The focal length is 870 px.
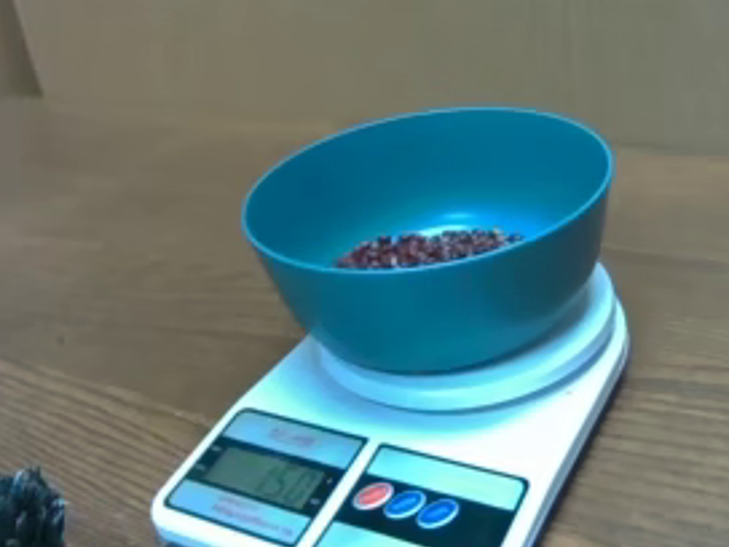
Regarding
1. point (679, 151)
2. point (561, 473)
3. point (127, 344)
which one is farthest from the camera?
point (679, 151)

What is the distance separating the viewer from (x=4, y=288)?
2.025ft

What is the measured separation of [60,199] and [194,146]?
12.5cm

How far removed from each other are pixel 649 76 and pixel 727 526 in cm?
38.5

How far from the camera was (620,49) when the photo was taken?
61.3cm

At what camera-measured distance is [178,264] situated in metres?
0.60

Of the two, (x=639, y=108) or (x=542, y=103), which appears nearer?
(x=639, y=108)

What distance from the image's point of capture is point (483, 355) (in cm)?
35.7

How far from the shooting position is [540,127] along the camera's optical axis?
0.43 meters

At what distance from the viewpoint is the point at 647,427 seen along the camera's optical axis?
37.3 centimetres

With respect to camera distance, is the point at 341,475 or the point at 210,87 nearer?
the point at 341,475

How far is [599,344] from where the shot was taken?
14.97 inches

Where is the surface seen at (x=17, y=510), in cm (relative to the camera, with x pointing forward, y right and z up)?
(9.6, -3.5, -2.4)

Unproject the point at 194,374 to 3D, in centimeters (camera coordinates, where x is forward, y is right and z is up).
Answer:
(48.0, -8.7, -5.2)

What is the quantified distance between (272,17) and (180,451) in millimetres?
481

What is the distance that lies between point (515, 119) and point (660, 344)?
0.446ft

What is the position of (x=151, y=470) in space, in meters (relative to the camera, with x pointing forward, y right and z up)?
(0.418, -0.094, -0.088)

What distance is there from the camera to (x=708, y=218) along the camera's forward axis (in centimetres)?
52.2

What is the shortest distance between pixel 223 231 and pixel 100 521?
275 millimetres

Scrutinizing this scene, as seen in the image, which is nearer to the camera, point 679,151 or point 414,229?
point 414,229

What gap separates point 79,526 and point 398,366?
0.15 metres

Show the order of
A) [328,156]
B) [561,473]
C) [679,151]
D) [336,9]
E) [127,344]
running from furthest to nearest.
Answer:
1. [336,9]
2. [679,151]
3. [127,344]
4. [328,156]
5. [561,473]

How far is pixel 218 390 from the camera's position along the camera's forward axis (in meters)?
0.46
